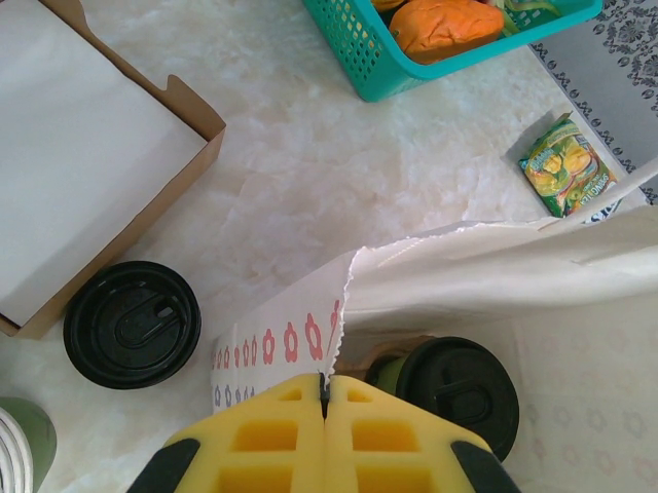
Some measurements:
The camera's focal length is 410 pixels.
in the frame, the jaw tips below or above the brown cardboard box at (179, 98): Below.
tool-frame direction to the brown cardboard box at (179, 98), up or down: Up.
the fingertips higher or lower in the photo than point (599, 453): Higher.
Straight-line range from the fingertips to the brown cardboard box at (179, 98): 31.0 cm.
